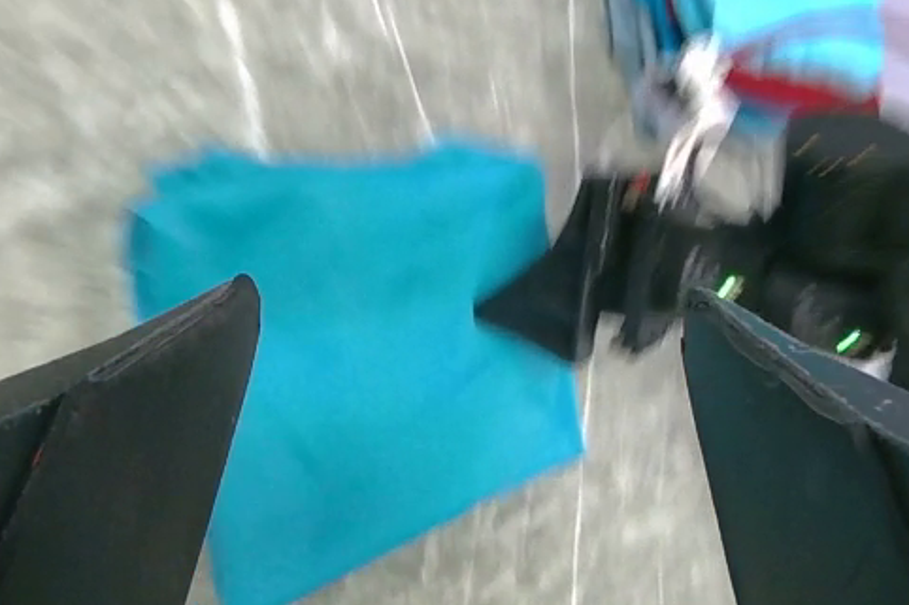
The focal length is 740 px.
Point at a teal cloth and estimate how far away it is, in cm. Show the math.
Position in the image: (393, 415)
Opposite edges: (317, 163), (421, 533)
Span in the image = √((421 - 317)² + (533 - 163)²) = 384 px
Physical span ≈ 20.7 cm
Depth = focal length · physical span / span in the image = 740 · 20.7 / 384 = 39.9 cm
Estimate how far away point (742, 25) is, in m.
0.556
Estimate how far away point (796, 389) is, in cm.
9.3
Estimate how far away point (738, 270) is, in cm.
35.7
